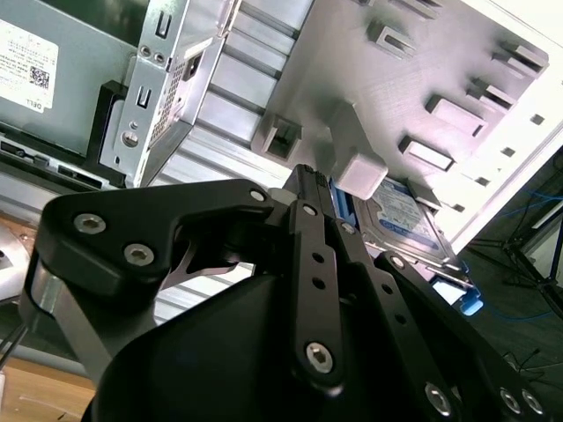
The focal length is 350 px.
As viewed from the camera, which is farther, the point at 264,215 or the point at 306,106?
the point at 306,106

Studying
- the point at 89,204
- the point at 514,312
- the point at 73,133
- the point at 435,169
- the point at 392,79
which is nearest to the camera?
the point at 89,204

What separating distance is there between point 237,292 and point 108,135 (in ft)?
0.52

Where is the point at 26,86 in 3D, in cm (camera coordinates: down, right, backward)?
(-7.0, -14.4, -19.5)

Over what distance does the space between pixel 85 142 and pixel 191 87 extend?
148 mm

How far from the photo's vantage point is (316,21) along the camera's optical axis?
0.31 metres

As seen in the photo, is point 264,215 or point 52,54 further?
point 52,54

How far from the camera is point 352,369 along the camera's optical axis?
0.07m

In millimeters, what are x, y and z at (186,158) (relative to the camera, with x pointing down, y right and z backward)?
(-59, -106, -388)

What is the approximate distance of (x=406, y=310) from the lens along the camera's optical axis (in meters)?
0.09

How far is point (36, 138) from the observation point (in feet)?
0.69

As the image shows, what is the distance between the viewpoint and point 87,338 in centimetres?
6.9

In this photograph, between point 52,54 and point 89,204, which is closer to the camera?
point 89,204

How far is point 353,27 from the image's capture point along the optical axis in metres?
0.31

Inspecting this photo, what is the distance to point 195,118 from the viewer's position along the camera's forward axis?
355 mm

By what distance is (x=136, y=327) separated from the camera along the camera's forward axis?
72 millimetres

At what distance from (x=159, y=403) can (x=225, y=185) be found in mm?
71

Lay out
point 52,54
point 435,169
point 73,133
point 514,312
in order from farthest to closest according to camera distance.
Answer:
point 514,312 → point 435,169 → point 73,133 → point 52,54

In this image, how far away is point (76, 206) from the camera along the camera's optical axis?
0.08 metres

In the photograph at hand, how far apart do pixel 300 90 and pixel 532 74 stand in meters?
0.20

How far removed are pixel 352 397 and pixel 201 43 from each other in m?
0.22

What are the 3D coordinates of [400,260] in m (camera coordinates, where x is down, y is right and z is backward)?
(0.018, 0.042, -0.124)

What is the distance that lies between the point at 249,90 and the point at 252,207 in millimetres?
266
